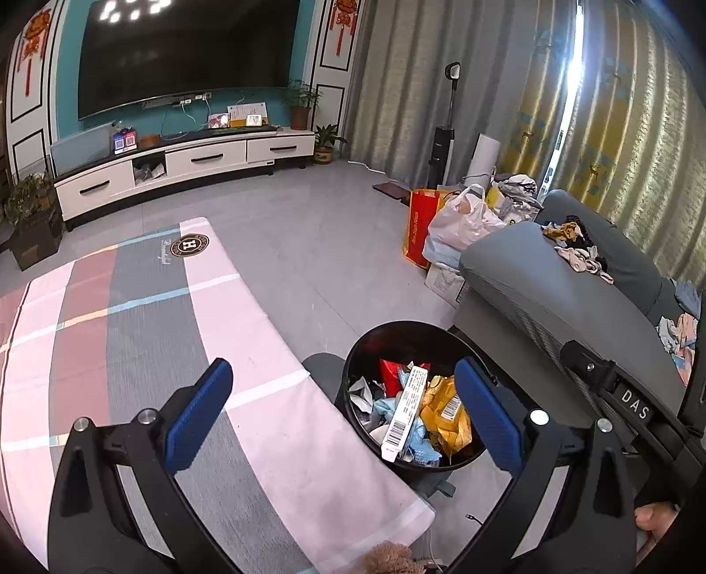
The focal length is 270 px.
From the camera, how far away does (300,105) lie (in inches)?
78.25

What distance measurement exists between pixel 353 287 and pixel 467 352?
2.465 ft

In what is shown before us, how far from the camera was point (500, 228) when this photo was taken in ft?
3.10

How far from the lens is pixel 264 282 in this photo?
1.06 metres

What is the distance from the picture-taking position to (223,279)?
42.1cm

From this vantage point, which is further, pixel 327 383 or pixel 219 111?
pixel 219 111

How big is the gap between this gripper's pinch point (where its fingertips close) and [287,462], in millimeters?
186

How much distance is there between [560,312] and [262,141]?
6.763 ft

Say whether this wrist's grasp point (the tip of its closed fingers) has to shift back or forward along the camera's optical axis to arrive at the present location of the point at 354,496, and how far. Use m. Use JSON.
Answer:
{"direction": "forward", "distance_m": 0.080}

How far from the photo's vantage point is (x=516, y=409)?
6.7 cm

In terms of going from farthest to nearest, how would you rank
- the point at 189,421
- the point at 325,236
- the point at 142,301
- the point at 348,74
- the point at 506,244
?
the point at 348,74
the point at 325,236
the point at 506,244
the point at 142,301
the point at 189,421

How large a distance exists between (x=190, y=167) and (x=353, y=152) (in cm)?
166.1

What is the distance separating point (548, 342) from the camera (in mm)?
538

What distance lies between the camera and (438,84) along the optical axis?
1608 millimetres

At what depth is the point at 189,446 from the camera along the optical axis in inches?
2.49

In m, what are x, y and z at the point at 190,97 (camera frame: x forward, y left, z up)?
(1.404, 1.120, 1.376)

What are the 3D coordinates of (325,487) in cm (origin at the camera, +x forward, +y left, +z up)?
(21.5, 1.7, -20.1)

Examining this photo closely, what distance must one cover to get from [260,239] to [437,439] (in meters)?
1.21

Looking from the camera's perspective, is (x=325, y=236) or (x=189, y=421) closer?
(x=189, y=421)

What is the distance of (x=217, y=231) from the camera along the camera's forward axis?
130.3cm

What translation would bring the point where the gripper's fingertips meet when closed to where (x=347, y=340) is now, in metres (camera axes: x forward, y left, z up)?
(0.767, -0.017, -0.149)

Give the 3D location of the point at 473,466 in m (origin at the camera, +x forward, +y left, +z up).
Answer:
(0.591, -0.378, -0.524)

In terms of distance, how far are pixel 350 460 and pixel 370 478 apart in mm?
30

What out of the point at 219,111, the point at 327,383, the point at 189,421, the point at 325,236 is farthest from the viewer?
the point at 219,111

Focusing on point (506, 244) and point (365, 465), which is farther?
point (506, 244)

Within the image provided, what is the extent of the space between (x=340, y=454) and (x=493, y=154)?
1.79 m

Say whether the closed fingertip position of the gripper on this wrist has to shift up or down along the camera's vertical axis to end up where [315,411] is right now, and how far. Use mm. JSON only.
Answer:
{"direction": "down", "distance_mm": 107}
